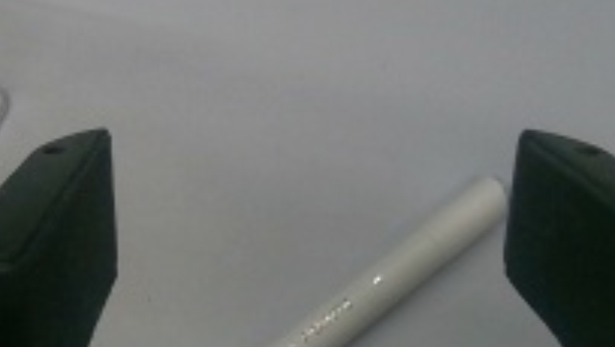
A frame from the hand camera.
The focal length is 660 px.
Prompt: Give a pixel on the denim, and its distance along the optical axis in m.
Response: I can't see the denim here.

Prompt: depth of the spot at 489,227
Response: Looks like 0.195 m.

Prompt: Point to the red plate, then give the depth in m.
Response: I can't find the red plate in this picture.

Prompt: Could you figure out which of the spot at 61,200 and the pen at 330,339 is farther away?
Response: The pen at 330,339 is deeper.

Prompt: How far does the camera sit from the spot at 444,31?
Response: Roughly 0.228 m.

